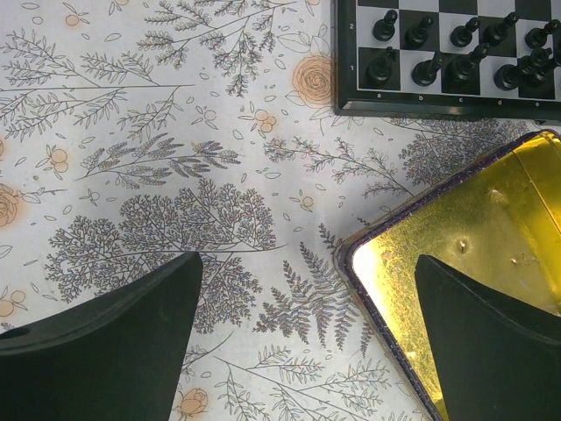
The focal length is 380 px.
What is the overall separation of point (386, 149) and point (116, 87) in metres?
0.201

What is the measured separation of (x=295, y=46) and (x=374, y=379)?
0.836 ft

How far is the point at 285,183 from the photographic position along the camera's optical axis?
27.8 cm

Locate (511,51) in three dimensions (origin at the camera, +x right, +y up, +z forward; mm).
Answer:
(179, 124, 275)

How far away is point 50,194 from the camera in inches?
10.66

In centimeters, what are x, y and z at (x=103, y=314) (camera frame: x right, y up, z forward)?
(-4.0, -2.4, 8.9)

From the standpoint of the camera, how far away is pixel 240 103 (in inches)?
11.07

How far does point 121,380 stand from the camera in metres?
0.090

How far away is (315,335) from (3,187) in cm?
23.6

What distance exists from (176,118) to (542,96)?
0.278 meters

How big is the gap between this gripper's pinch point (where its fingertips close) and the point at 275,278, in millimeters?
127

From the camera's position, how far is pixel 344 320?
271 millimetres

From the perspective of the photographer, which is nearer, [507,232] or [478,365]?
[478,365]

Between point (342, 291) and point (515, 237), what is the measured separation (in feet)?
0.472

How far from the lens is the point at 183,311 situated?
0.131m

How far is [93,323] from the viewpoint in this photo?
0.272ft

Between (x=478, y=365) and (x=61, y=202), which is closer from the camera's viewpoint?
(x=478, y=365)

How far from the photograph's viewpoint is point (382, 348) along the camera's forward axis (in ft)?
0.888

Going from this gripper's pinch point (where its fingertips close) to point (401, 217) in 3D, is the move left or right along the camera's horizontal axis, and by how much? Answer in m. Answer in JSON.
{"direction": "right", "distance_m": 0.065}

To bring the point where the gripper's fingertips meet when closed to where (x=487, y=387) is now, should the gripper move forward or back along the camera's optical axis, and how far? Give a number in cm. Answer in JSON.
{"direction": "back", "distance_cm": 6.4}

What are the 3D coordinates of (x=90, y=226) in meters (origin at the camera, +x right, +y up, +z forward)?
(-0.129, -0.011, 0.270)

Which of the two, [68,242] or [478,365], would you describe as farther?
[68,242]

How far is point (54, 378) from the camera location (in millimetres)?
68

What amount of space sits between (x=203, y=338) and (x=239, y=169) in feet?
0.397

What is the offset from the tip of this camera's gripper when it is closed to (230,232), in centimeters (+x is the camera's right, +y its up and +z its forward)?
(-4.7, 0.4, 12.5)
